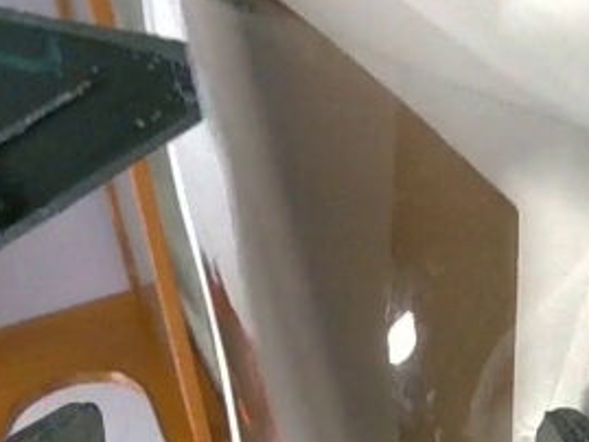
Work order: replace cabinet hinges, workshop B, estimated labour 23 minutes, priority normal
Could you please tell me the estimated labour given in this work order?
The estimated labour is 23 minutes.
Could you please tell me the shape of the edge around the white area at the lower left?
Rounded, like an arch
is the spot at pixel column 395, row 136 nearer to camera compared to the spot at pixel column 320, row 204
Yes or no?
yes
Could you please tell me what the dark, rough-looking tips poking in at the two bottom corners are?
They look like the tips of the gripper's fingers.
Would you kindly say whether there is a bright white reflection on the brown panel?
Yes, there is.
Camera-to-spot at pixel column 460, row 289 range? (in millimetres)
177mm
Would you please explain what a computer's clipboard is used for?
It temporarily holds copied or cut content so that it can be pasted elsewhere.
